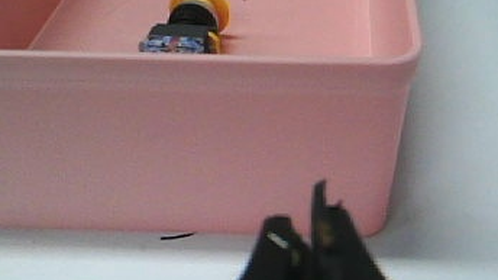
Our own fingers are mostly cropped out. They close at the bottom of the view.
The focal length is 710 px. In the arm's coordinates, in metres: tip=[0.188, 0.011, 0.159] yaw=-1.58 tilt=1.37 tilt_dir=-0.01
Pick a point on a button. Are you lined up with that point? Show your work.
Button: at (186, 25)
Spot straight below the gripper: below the picture
Gap right in the picture ≈ -0.072 m
Gap up in the picture ≈ 0.284 m
Picture right, in the arm's axes = (cos(yaw), sin(yaw)) = (cos(-1.58), sin(-1.58)) = (-0.009, -1.000)
Picture up, in the arm's axes = (-sin(yaw), cos(yaw)) = (1.000, -0.009)
Move = gap right × picture right + gap up × picture up = -0.072 × (-0.009, -1.000) + 0.284 × (1.000, -0.009) = (0.285, 0.069) m
New position = tip + move = (0.188, 0.011) + (0.285, 0.069) = (0.473, 0.080) m
Distance to move = √(0.285² + 0.069²) = 0.293 m
Lined up (within 0.02 m)? 0.293 ≥ 0.02, so no
